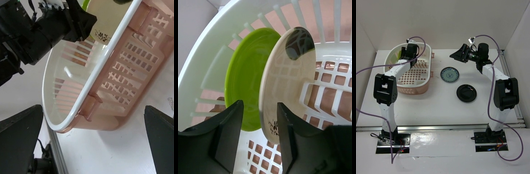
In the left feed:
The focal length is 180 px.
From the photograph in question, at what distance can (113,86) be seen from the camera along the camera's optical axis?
34.8 centimetres

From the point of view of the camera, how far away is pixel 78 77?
58.0 cm

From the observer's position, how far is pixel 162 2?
30.1cm

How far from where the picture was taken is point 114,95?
1.194 feet

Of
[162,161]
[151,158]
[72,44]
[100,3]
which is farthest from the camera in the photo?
[72,44]

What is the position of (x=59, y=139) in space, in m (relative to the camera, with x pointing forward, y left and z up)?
(0.713, 0.107, -0.208)

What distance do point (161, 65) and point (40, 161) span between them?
542 millimetres

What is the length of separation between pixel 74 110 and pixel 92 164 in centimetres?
24.6

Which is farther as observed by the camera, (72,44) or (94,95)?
(72,44)

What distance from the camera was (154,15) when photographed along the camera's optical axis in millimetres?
269

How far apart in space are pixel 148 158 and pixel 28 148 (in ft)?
0.993

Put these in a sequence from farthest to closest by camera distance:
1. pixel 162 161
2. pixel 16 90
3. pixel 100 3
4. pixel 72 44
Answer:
1. pixel 16 90
2. pixel 72 44
3. pixel 100 3
4. pixel 162 161

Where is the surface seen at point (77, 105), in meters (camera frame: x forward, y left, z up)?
(0.329, 0.018, -0.034)

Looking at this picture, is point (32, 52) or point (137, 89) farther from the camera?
point (137, 89)

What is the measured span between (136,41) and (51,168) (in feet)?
1.862

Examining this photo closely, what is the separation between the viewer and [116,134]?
453 millimetres

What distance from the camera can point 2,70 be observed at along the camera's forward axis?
1.108ft

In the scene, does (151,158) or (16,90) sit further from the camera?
(16,90)

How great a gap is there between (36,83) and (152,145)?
77.0cm

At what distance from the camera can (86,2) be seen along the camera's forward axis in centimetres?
47.4

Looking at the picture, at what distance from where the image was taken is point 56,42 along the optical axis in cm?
36.5

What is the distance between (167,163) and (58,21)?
0.331 meters

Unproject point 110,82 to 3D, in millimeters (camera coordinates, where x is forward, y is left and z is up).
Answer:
(338, -46, 9)
